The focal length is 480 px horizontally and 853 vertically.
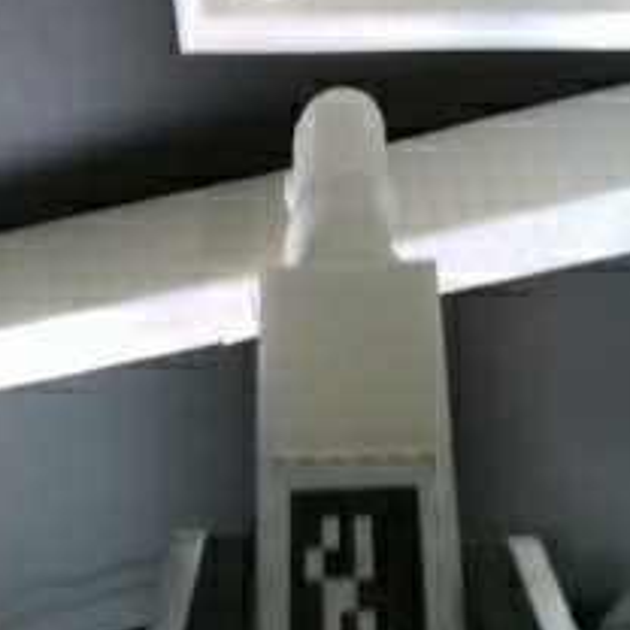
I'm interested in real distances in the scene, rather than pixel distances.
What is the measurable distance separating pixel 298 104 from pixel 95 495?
0.211 meters

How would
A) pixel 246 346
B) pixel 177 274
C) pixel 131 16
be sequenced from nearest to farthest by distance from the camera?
pixel 131 16 < pixel 177 274 < pixel 246 346

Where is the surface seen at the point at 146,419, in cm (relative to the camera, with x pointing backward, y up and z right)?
(-26.7, -3.3, -9.3)

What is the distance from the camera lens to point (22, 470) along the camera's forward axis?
28.5 cm

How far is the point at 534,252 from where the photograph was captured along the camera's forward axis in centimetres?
17.5

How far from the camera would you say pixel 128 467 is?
28.9 centimetres

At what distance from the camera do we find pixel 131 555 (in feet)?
1.134

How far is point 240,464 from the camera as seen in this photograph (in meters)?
0.295

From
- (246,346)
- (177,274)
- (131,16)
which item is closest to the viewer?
(131,16)

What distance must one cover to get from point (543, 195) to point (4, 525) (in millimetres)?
334

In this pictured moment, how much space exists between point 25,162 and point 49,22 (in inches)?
1.57

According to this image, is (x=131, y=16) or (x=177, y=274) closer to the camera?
(x=131, y=16)

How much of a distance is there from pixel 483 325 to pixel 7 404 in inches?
9.80

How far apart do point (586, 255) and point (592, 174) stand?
0.017m

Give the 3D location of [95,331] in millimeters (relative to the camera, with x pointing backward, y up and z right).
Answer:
(-182, -4, -83)

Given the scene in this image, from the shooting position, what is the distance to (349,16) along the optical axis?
0.130 meters

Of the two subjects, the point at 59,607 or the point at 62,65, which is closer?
the point at 62,65

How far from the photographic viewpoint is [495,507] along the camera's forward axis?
0.336 metres

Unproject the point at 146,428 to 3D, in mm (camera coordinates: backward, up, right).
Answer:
(-271, -36, -95)

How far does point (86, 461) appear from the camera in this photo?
0.284 metres

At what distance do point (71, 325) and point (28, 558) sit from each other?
0.700 ft

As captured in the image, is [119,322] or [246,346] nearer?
[119,322]

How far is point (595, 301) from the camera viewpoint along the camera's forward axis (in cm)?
23.8
